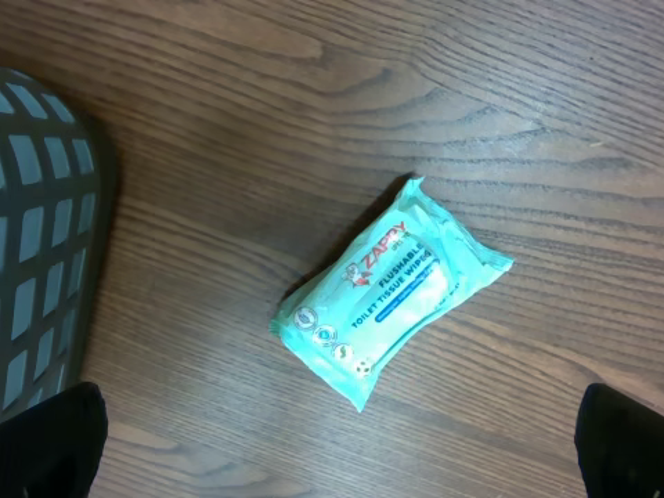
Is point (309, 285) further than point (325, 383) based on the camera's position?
No

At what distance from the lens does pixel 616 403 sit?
3.17 inches

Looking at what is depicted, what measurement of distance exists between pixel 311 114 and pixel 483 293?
5.96 inches

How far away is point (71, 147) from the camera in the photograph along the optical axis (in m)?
0.21

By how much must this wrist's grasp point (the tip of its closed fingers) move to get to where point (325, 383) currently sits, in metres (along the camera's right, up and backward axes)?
(-0.004, -0.057, -0.208)

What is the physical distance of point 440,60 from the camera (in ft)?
0.82

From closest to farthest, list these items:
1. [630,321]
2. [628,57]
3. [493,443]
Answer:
[628,57] → [630,321] → [493,443]

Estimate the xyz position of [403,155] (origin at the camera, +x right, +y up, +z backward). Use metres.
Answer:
(0.042, 0.055, -0.263)

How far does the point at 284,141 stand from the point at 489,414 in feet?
0.73

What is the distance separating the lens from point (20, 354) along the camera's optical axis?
201mm

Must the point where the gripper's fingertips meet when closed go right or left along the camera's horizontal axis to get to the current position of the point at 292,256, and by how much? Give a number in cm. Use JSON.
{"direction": "left", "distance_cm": 2.4}

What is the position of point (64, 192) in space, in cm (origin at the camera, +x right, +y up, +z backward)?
(-12.2, 2.6, -20.4)

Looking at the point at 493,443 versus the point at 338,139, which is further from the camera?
the point at 493,443

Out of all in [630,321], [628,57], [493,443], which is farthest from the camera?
[493,443]

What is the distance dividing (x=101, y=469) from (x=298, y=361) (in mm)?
180

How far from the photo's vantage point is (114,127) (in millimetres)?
270

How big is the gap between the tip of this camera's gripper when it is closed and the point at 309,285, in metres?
0.18

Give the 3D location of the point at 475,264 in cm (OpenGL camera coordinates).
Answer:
(8.1, -0.9, -25.2)

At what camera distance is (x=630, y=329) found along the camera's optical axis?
0.28 m

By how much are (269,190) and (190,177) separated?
4.9 cm

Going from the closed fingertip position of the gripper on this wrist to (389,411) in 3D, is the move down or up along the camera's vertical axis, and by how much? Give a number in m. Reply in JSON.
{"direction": "down", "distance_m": 0.077}

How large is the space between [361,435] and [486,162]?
0.20m

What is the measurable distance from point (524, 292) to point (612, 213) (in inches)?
2.67

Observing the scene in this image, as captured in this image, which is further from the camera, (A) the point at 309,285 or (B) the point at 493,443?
(B) the point at 493,443

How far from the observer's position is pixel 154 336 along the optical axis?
0.995ft

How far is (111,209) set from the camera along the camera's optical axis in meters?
0.28

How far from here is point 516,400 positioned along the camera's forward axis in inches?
11.67
